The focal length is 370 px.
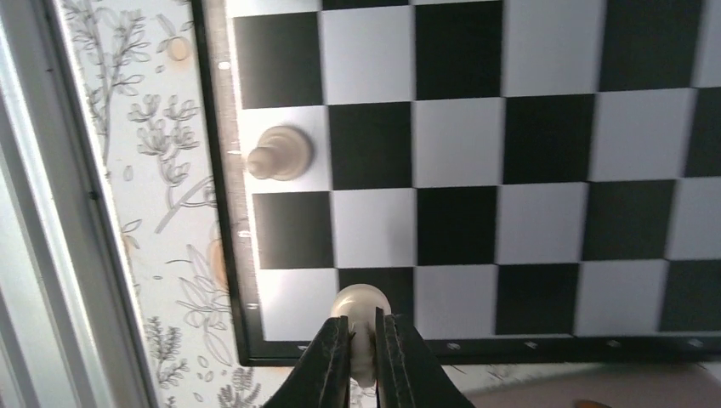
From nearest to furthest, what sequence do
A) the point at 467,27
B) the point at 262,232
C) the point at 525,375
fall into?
the point at 467,27, the point at 262,232, the point at 525,375

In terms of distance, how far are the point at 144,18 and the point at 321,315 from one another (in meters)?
0.14

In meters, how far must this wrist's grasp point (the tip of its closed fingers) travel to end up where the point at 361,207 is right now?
0.06

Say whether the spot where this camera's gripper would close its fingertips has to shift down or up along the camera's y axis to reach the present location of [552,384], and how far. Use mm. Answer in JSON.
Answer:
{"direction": "down", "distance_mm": 48}

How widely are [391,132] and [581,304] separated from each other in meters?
0.10

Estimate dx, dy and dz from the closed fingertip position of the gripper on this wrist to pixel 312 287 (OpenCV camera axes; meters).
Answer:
(-0.022, -0.001, 0.054)

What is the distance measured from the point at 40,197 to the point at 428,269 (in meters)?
0.17

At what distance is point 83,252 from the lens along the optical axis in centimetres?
17.2

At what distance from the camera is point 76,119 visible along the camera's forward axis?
0.17m

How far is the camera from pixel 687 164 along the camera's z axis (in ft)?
0.43

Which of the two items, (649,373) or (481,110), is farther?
(649,373)

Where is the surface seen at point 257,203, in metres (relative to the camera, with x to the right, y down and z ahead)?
(-0.041, -0.001, 0.142)

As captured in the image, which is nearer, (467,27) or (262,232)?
(467,27)

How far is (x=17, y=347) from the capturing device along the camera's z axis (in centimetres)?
17.8

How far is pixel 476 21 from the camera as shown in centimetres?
12.4

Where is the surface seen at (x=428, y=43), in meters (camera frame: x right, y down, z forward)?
(0.023, -0.057, 0.126)

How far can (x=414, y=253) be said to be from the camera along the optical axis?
5.65 inches

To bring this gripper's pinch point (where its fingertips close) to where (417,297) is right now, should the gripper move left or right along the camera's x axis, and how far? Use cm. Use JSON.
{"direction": "right", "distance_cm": 2.1}

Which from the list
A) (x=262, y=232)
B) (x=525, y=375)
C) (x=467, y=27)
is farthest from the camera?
(x=525, y=375)

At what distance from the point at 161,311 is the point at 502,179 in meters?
0.17

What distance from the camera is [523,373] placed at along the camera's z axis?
0.17m

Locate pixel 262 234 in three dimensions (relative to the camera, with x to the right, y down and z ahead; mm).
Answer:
(-40, 11, 145)

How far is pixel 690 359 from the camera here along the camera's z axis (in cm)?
14.8

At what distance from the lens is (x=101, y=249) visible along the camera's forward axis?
17.9cm

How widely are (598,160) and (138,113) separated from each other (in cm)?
18.4

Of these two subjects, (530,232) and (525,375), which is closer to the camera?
(530,232)

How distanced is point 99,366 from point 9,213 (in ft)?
0.27
